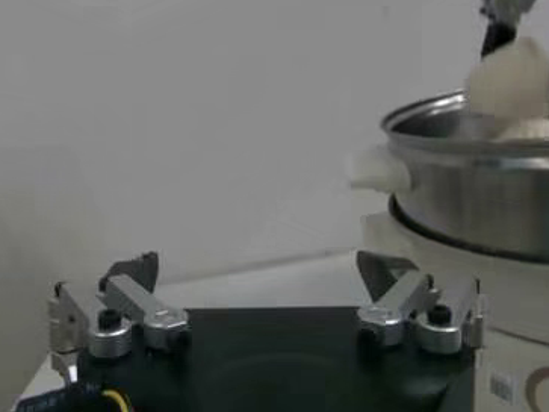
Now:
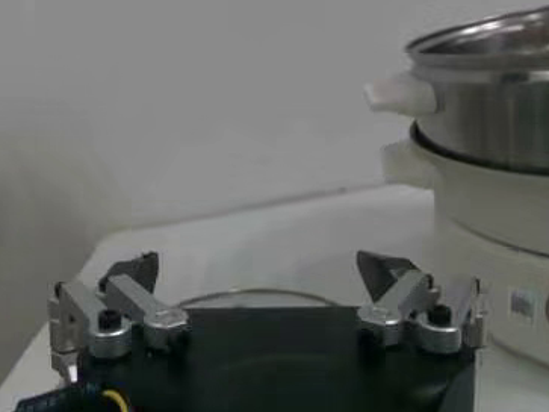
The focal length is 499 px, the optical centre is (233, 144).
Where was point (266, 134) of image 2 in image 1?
[250, 196]
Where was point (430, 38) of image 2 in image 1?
[405, 111]
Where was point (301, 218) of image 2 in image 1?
[285, 283]
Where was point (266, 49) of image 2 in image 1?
[250, 113]
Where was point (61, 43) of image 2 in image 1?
[47, 105]
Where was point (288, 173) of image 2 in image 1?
[272, 235]
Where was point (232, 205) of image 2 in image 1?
[216, 267]
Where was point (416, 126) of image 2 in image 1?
[394, 199]
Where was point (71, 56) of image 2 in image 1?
[57, 119]
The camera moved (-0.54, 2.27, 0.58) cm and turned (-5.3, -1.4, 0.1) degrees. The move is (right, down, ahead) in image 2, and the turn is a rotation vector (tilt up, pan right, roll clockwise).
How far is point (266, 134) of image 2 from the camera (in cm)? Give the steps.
Same point in image 1: (250, 196)
Lens distortion: small
Corrected for the turn = (250, 196) rotated by (5.3, 1.4, -0.1) degrees = (262, 150)
Disparity in y = 150 - 134 = 16 px
Pixels from centre = 150 - 144 = 6 px
Depth = (focal length * move down - pixels from centre * move ahead) / disparity = (499 * 2.27 - 6 * 0.58) / 16 = (1132.73 - 3.48) / 16 = 1129.25 / 16 = 70.6 cm
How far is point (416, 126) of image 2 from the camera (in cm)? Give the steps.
Same point in image 1: (394, 199)
Lens distortion: small
Corrected for the turn = (394, 199) rotated by (5.3, 1.4, -0.1) degrees = (407, 153)
Disparity in y = 153 - 126 = 27 px
Pixels from centre = 153 - 144 = 9 px
Depth = (focal length * move down - pixels from centre * move ahead) / disparity = (499 * 2.27 - 9 * 0.58) / 27 = (1132.73 - 5.22) / 27 = 1127.51 / 27 = 41.8 cm
